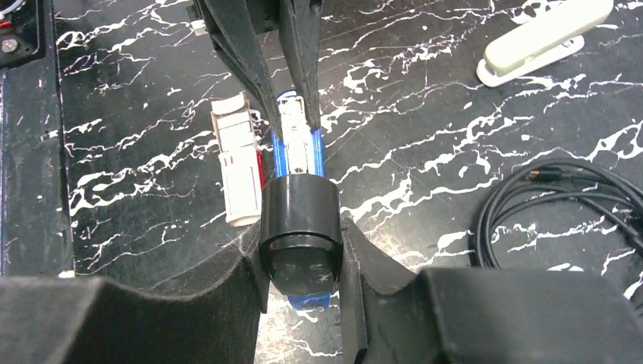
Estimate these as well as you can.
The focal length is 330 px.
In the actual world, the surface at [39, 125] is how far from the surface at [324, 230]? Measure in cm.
43.0
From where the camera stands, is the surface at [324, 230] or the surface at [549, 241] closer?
surface at [324, 230]
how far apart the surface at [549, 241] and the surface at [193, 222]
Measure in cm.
31.6
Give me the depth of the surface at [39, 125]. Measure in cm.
37.4
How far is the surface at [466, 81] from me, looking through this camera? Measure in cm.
32.7
